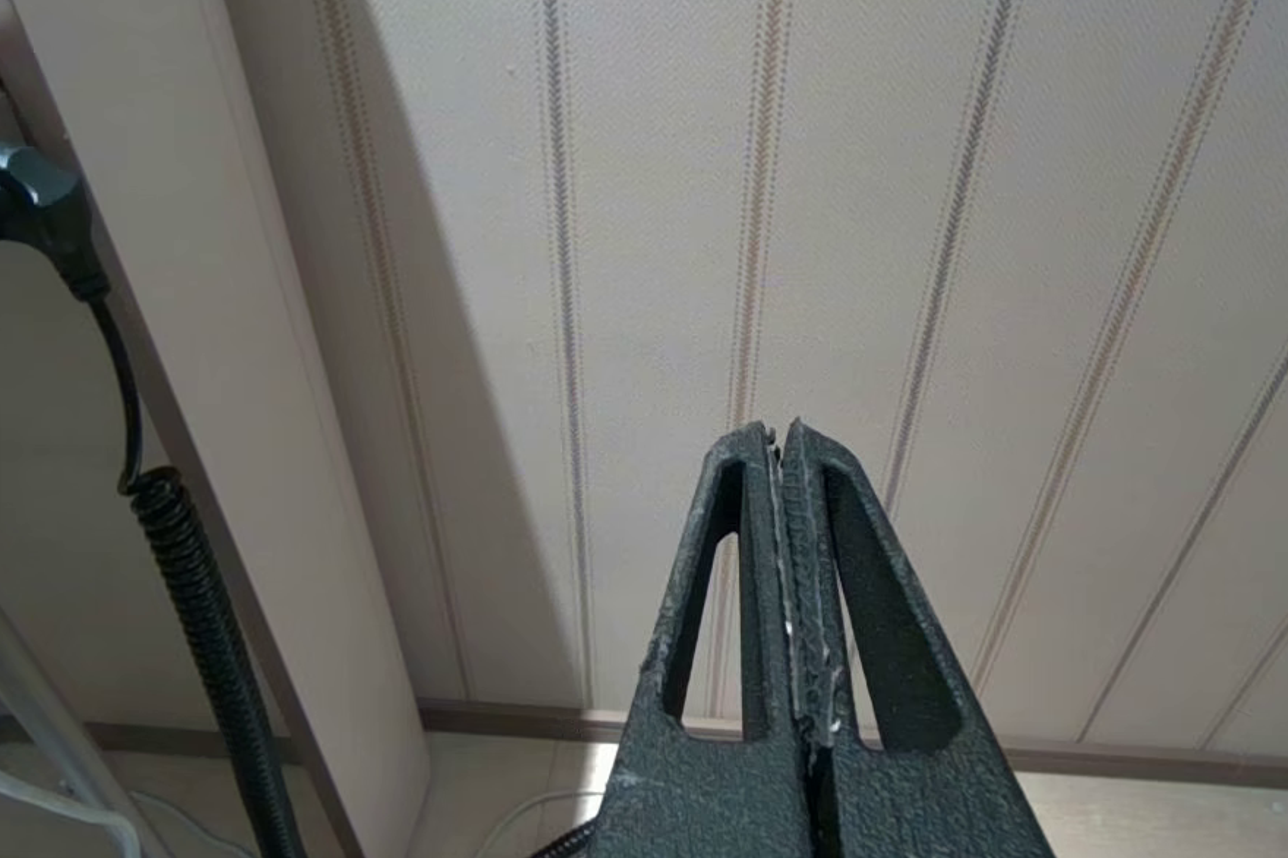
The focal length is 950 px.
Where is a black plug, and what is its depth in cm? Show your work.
Position in the image: (16, 198)
Edge pixels: (15, 240), (57, 167)
Size in pixels = sqrt((57 - 15)^2 + (240 - 167)^2) = 84 px
Real size: about 3.2 cm
Distance from the camera = focal length * real size / size in pixels = 950 * 3.2 / 84 = 36.2 cm
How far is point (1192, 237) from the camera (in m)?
0.532
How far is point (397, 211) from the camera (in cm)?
57.9
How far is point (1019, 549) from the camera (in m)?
0.703
